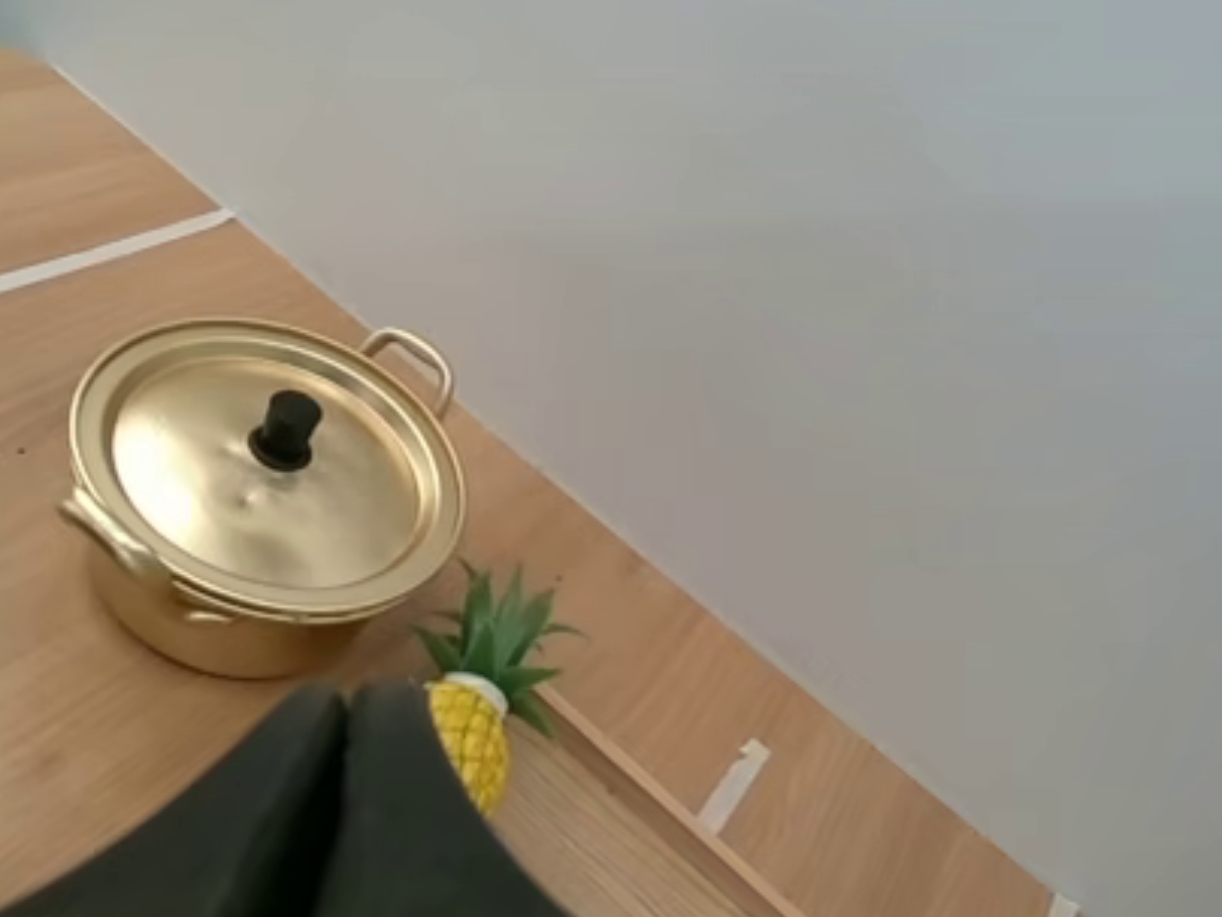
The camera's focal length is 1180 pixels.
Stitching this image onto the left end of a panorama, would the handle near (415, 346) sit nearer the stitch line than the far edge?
No.
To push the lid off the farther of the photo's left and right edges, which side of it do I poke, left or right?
Left.
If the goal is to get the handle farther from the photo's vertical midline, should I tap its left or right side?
Right.
